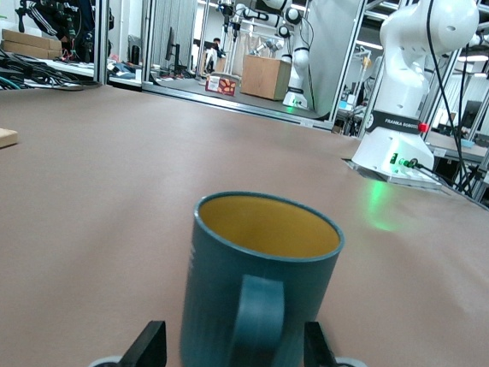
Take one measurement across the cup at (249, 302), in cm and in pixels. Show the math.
Real size ≈ 6.9 cm
Endpoints: (185, 295), (318, 310)
Apparent size = √((318 − 185)² + (310 − 295)²) = 134 px
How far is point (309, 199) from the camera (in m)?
0.534
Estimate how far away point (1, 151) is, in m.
0.454
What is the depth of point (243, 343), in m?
0.124
